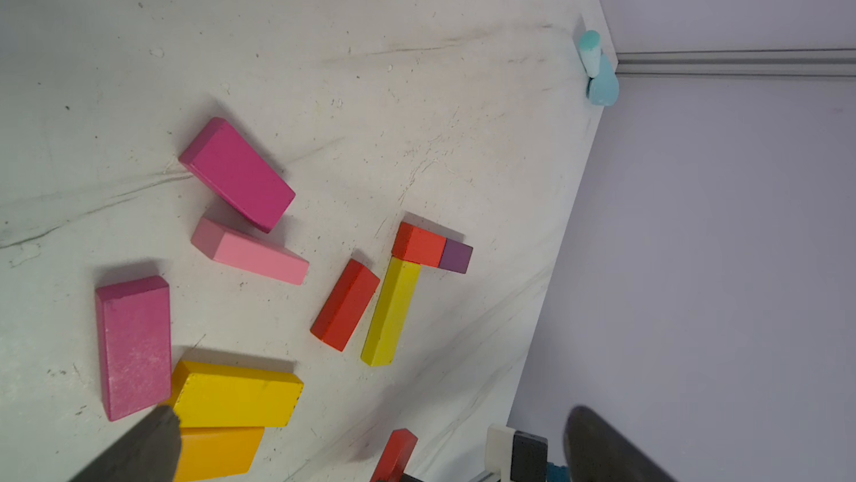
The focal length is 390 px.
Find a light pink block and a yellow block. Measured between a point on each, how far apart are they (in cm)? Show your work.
Light pink block: pixel (222, 243), depth ≈ 19.2 cm
Yellow block: pixel (403, 274), depth ≈ 33.7 cm
Difference in the image plane ≈ 10.6 cm
Depth difference = 33.7 − 19.2 = 14.5 cm
Distance = √(difference in the image plane² + depth difference²) = √(10.6² + 14.5²) = 18.0 cm
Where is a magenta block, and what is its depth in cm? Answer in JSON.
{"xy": [130, 305], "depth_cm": 18.1}
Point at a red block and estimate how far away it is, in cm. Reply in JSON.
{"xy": [345, 308], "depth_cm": 29.1}
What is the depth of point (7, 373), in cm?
16.6
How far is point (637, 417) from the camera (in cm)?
61.6
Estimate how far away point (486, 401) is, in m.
0.60
